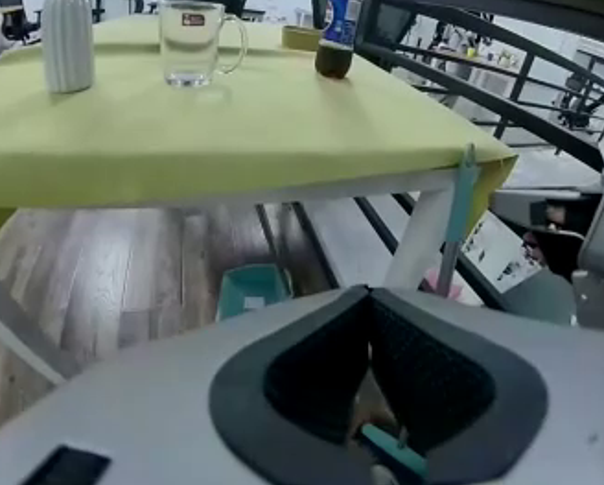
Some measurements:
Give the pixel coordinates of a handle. column 455, row 214
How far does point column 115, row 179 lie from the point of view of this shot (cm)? The depth is 19.6 centimeters.
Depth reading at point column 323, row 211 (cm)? Roughly 119.6 centimeters.
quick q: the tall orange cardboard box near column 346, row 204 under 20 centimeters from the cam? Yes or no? I can't find the tall orange cardboard box in this picture.
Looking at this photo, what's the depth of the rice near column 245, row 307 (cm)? I don't see the rice anywhere in the frame.
